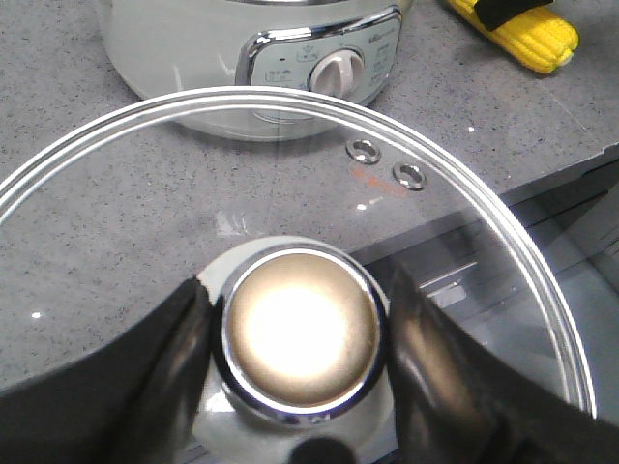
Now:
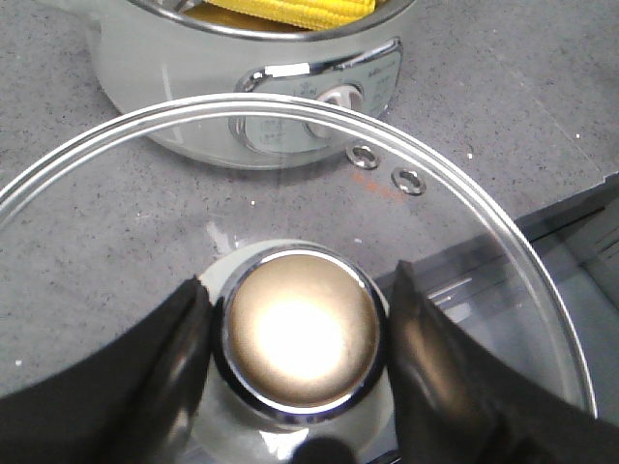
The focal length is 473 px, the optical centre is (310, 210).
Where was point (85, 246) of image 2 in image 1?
[99, 213]
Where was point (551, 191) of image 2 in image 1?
[551, 162]
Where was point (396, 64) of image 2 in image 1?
[395, 32]
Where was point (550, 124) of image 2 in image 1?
[549, 99]
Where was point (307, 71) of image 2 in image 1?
[308, 34]
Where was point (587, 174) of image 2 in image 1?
[586, 145]
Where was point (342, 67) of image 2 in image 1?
[343, 31]
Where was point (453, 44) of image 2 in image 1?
[452, 27]
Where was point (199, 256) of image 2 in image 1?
[208, 223]
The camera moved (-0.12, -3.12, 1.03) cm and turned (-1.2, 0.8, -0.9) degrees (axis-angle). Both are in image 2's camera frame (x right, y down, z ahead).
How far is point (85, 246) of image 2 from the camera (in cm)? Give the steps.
Same point in image 1: (99, 213)
Lens distortion: small
Without the rotation = (99, 213) rotated by (1.2, -0.8, 0.9) degrees = (91, 200)
Shift in y = 200 - 246 = -46 px
Pixels from centre = 200 - 210 = -10 px
Depth = (focal length * move down - pixels from centre * move ahead) / shift = (473 * (-3.12) - (-10) * 1.03) / (-46) = (-1475.76 - (-10.3)) / (-46) = -1465.46 / (-46) = 31.9 cm
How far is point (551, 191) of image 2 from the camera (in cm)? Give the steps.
Same point in image 1: (551, 162)
Lens distortion: small
Without the rotation = (551, 162) rotated by (1.2, -0.8, 0.9) degrees = (544, 156)
Shift in y = 156 - 191 = -35 px
Pixels from centre = 156 - 210 = -54 px
Depth = (focal length * move down - pixels from centre * move ahead) / shift = (473 * (-3.12) - (-54) * 1.03) / (-35) = (-1475.76 - (-55.62)) / (-35) = -1420.14 / (-35) = 40.6 cm
